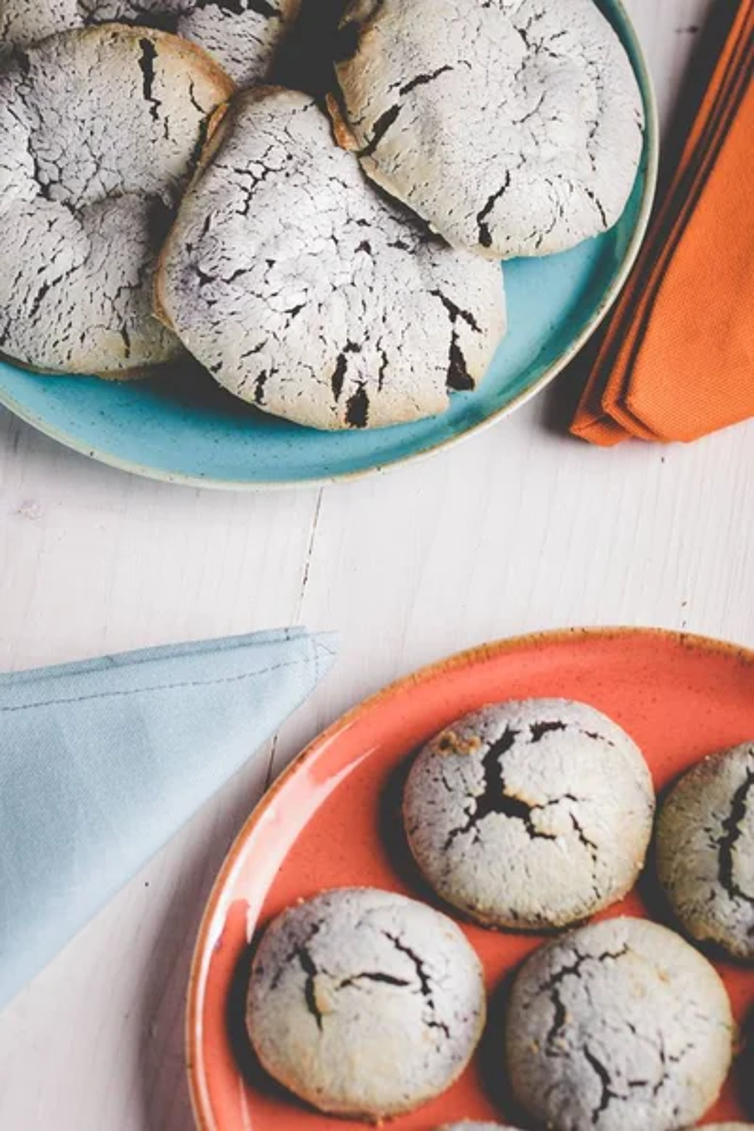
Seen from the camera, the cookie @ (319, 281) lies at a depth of 0.53m.
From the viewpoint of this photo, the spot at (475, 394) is 0.57m away.
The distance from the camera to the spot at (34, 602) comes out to 0.58m.
